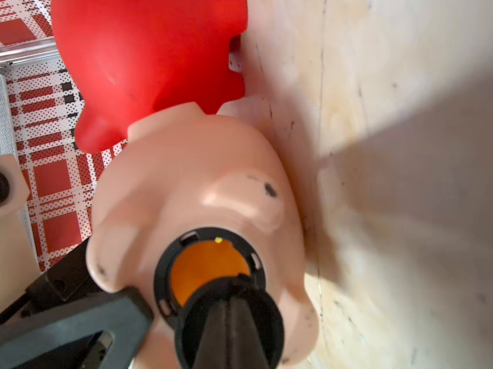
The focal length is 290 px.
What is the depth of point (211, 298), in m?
0.10
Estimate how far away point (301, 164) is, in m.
0.14
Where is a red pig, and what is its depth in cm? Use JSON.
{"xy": [147, 16], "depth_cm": 13.4}
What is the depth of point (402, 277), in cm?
8.5
